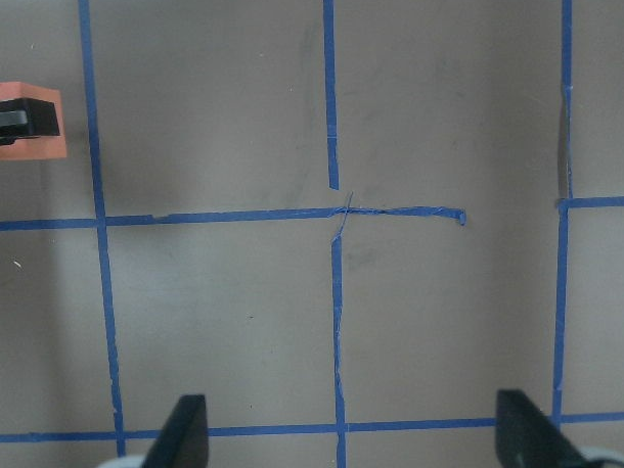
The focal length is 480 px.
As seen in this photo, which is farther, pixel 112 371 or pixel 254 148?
pixel 112 371

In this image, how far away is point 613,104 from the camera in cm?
47.0

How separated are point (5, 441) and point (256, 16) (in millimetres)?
529

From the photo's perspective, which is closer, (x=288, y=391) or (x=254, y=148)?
(x=254, y=148)

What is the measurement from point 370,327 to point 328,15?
1.042 feet

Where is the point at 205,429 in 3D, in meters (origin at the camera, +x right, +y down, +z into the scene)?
(-0.032, 0.059, 0.144)

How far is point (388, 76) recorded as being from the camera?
468 mm

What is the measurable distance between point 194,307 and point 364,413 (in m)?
0.21

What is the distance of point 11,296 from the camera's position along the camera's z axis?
1.641 ft

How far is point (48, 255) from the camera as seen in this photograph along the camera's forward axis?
49.4cm

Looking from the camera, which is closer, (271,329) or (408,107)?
(408,107)

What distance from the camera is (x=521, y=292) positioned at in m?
0.50

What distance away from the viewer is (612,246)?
0.49 m

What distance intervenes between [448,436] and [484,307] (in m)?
0.15

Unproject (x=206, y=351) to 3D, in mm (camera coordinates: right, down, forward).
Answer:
(-113, 125, 506)

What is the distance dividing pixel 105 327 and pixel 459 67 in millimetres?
451

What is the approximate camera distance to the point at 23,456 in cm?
52.3

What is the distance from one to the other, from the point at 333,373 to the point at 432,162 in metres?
0.24

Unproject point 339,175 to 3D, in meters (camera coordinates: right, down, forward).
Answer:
(0.027, -0.060, 0.481)

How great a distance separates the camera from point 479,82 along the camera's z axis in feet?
1.54

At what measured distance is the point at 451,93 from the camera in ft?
1.54
